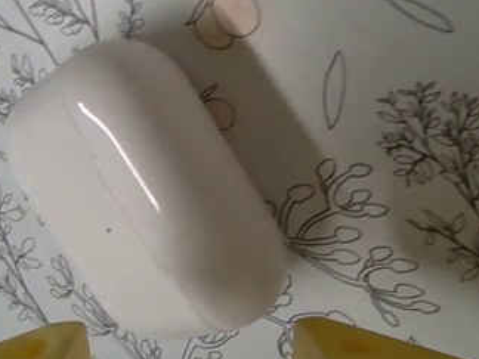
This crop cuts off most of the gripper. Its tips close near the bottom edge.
In the wrist-mounted camera's picture, how far above or below the tool's aim does the white charging case at column 147, row 191 appear? Answer in a sentence.
The TCP, moving up or down in the tool frame to center on the white charging case at column 147, row 191, needs to go 1.9 cm up.
What's the approach-axis offset to the white charging case at column 147, row 191 from the fingertips? Answer in a sentence.
To be level with the white charging case at column 147, row 191, the gripper must still advance 1.6 cm.
what sideways move puts the gripper in line with the white charging case at column 147, row 191? Answer in a sentence.
The left/right displacement of the white charging case at column 147, row 191 relative to the tool tip is 0.8 cm left.
